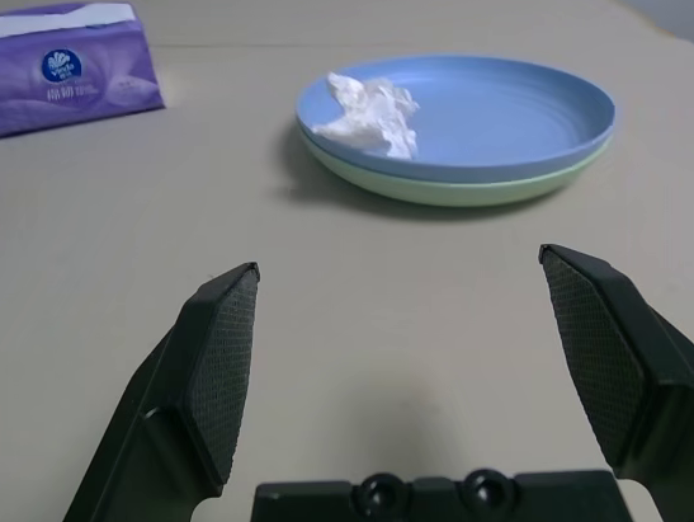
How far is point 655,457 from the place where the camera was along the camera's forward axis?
8.2cm

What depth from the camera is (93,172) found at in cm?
31.6

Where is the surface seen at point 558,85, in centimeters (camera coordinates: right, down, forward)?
(14.7, -12.1, 33.4)

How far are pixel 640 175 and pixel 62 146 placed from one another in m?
0.377

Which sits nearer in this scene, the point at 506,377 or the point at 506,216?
the point at 506,377

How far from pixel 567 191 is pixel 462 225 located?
0.073 meters

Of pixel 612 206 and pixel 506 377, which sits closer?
pixel 506 377

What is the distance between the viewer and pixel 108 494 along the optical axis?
69 millimetres

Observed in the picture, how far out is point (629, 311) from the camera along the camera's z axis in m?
0.090

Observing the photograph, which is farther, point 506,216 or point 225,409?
point 506,216

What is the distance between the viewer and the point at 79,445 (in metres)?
0.177

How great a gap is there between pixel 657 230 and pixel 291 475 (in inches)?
8.69

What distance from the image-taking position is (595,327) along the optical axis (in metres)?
0.096

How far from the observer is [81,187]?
0.994 feet

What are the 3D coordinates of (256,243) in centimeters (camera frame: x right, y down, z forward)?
(-4.6, -0.9, 25.6)

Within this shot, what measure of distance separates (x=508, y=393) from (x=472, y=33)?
1.375 ft

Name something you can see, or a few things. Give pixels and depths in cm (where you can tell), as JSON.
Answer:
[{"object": "crumpled tissue", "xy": [372, 111]}, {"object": "green plate", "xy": [471, 187], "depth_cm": 24.2}]

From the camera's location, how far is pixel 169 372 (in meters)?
0.087
